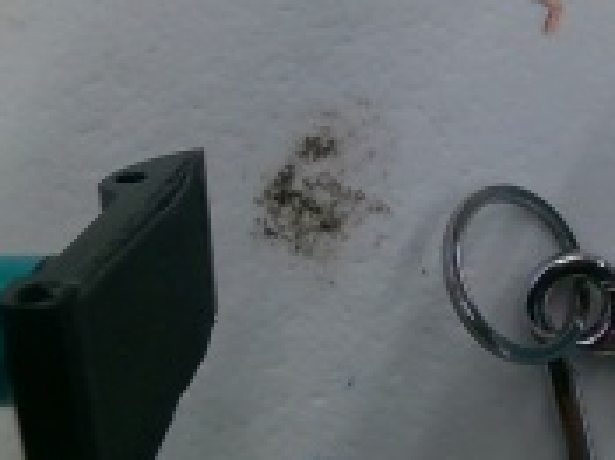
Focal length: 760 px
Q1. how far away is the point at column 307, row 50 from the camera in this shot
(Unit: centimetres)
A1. about 13.7 centimetres

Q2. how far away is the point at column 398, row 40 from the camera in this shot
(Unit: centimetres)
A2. about 13.5 centimetres

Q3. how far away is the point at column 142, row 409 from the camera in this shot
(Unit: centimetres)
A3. about 8.4 centimetres

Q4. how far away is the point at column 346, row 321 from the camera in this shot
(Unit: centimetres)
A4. about 13.6 centimetres

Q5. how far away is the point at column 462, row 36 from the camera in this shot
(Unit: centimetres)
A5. about 13.4 centimetres

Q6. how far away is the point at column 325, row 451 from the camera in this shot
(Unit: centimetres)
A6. about 13.6 centimetres

